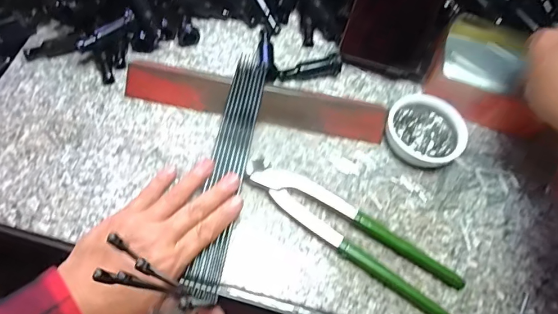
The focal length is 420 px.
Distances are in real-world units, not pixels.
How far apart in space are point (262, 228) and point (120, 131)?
0.544ft

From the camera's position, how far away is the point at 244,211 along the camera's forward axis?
379 millimetres

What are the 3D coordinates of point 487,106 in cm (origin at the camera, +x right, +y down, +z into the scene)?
(20.6, -5.3, 44.2)

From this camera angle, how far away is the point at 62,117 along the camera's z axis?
39.4cm

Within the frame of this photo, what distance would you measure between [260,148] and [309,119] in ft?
0.184

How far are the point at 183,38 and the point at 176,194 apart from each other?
0.183 m

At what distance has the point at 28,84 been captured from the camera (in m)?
0.406

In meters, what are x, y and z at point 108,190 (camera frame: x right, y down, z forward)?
(-0.154, 0.030, 0.369)

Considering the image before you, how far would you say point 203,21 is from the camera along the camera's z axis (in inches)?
18.68

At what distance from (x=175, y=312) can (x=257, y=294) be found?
0.067 metres

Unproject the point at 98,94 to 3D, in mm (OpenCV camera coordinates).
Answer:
(-186, -65, 412)

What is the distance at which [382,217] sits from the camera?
1.306ft

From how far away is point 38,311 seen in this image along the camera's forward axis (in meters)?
0.287

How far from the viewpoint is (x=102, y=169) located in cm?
37.7

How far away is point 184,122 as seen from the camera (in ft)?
1.347

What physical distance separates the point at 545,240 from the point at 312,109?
23.7cm

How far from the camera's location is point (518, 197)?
1.407 feet

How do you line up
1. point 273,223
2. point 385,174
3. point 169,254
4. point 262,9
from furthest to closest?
point 262,9 > point 385,174 > point 273,223 > point 169,254

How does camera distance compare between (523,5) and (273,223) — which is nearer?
(273,223)

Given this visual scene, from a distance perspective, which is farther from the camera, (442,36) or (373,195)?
(442,36)

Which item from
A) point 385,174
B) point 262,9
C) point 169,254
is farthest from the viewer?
point 262,9

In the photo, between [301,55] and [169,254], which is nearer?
[169,254]

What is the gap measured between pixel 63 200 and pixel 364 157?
0.282 metres
